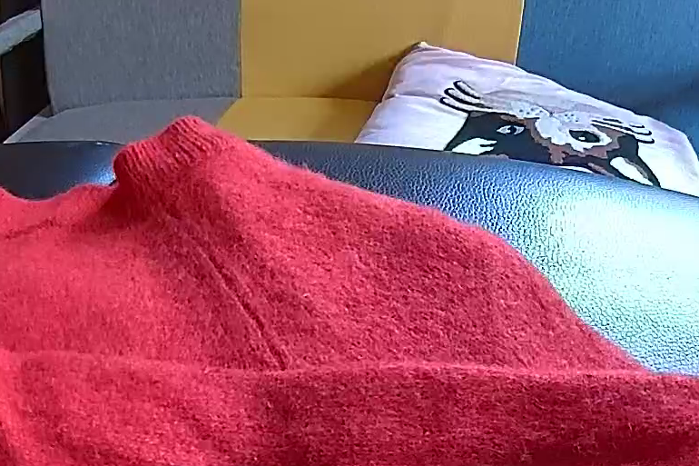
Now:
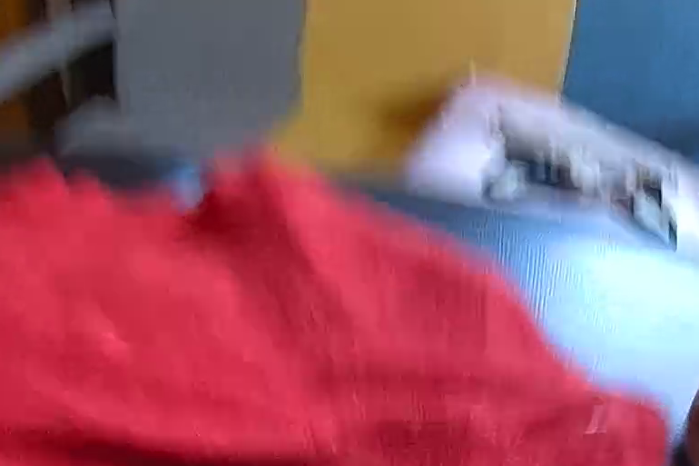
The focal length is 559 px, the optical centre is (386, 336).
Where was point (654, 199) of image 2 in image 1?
[631, 158]
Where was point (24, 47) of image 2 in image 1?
out of view
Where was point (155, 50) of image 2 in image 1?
[88, 51]
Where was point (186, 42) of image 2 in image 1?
[119, 39]
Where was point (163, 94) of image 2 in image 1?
[99, 96]
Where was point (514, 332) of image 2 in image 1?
[522, 311]
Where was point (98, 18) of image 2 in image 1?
[26, 22]
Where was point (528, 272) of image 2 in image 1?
[518, 237]
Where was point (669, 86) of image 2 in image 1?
[632, 43]
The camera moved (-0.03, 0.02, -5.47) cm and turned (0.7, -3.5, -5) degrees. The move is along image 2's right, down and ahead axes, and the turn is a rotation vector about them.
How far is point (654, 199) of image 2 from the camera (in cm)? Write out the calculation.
Match in image 1: (631, 158)
Lens distortion: too large to triangulate
Depth by eye ~ 57.1 cm
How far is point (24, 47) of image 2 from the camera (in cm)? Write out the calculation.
Match in image 1: out of view, so can't triangulate
Depth by eye ~ 67.9 cm
